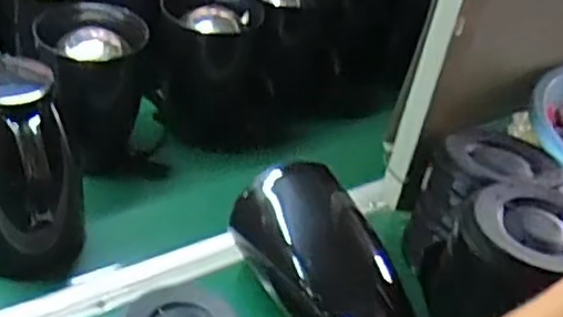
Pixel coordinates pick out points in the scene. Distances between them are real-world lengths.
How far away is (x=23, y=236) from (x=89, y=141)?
16.8cm

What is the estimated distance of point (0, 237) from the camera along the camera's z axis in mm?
744

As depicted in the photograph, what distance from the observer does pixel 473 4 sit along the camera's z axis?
2.536ft

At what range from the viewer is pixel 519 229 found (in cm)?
62.4

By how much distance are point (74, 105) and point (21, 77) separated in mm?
156

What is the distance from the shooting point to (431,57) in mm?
797

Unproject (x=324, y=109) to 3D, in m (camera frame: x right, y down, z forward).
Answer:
(0.062, -0.073, 1.063)

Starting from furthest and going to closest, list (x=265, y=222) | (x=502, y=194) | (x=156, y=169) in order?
(x=156, y=169) > (x=265, y=222) > (x=502, y=194)

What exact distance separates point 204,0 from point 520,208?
0.481m

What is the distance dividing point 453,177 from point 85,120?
44.4 cm

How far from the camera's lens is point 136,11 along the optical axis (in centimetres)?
85.1

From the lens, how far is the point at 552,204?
656 mm

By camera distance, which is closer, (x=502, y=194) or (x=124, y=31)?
(x=502, y=194)

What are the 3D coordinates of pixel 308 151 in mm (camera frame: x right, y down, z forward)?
(40, -11, 1084)

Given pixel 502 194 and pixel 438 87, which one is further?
pixel 438 87

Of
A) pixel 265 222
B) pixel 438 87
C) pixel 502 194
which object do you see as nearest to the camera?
pixel 502 194

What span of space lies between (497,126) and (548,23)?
7.43 inches

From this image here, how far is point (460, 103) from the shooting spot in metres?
0.914

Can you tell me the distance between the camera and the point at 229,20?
91.5 centimetres

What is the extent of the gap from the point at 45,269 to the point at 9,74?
0.729 feet

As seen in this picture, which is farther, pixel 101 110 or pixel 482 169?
pixel 101 110

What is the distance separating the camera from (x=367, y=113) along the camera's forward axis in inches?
43.32

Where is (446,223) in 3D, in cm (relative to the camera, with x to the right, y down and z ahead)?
(18.0, 7.1, 81.0)
